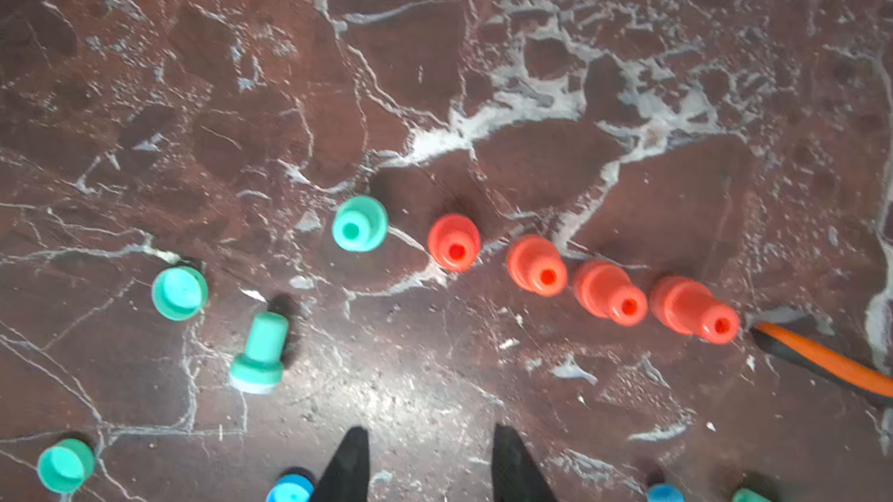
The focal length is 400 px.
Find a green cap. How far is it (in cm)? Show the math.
Location: (64, 460)
Endpoints: (48, 448), (83, 482)
Apparent size = sqrt((83 - 48)^2 + (482 - 448)^2) = 49 px
True size ≈ 2.7 cm
Depth = focal length * true size / apparent size = 400 * 2.7 / 49 = 22.0 cm
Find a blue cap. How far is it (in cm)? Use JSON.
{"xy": [287, 499], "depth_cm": 22.8}
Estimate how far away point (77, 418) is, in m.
0.229
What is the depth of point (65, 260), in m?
0.219
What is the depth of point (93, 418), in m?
0.229
